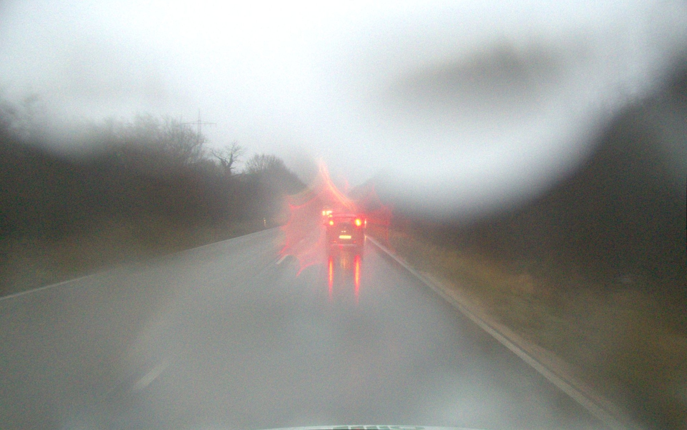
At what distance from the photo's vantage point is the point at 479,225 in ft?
80.8

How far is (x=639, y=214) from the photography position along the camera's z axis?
13.8 m

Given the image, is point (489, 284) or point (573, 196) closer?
point (489, 284)

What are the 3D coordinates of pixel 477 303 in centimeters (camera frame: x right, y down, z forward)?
(229, 156, 1028)

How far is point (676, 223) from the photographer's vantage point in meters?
12.1

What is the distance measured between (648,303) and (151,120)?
27.2m

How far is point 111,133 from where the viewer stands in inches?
1132

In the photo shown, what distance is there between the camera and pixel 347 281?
79.0 ft

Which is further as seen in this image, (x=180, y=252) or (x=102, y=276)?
(x=180, y=252)

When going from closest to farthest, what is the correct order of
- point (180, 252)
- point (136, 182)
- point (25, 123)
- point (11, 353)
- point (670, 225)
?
point (11, 353) < point (670, 225) < point (25, 123) < point (180, 252) < point (136, 182)

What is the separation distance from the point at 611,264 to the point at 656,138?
6.38m

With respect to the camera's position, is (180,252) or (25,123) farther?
(180,252)

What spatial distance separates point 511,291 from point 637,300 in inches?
148

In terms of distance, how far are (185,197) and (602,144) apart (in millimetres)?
28119

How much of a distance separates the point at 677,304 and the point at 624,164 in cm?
527

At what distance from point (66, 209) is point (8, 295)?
11344 mm

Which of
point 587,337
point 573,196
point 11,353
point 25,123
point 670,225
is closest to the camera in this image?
point 11,353

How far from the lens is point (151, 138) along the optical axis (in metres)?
33.4

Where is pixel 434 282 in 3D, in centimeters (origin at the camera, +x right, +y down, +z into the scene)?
(198, 158, 1343)

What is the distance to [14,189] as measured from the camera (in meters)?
18.1

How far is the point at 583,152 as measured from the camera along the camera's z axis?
52.2 feet

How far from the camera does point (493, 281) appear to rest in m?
13.0

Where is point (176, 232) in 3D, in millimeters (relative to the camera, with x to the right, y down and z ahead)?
(-9843, 1137, 33013)
